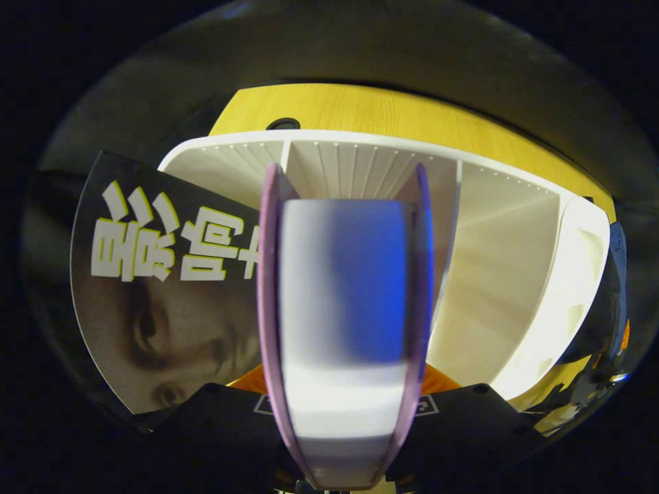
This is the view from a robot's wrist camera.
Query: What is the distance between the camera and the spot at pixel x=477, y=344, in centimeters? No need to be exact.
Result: approx. 15 centimeters
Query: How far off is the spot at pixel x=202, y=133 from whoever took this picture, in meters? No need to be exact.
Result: approx. 0.35 meters
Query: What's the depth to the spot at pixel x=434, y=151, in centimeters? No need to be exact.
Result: approx. 9 centimeters
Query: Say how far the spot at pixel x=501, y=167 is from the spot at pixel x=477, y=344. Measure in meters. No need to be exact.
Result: approx. 0.18 meters
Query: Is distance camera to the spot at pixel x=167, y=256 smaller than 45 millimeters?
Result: no
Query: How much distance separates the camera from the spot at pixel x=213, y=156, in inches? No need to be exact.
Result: approx. 4 inches
